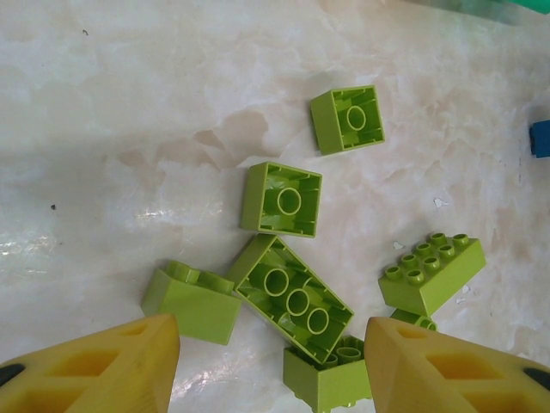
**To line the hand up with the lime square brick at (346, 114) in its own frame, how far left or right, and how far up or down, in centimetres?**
To line the gripper up with the lime square brick at (346, 114) in its own frame, it should move 3.9 centimetres to the right and 3.9 centimetres up.

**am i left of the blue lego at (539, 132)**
yes

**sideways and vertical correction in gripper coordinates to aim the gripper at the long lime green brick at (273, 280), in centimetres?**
Shift 0.1 centimetres to the right and 3.0 centimetres down.

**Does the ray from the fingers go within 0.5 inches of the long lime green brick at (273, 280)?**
no

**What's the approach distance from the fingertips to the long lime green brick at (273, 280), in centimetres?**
Approx. 6.2 centimetres.

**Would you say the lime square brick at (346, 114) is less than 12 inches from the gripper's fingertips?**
yes

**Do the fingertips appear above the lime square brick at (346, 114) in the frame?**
No.

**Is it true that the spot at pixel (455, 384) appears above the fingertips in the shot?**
No.

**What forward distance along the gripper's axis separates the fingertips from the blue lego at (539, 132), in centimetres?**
23.2 centimetres or so.

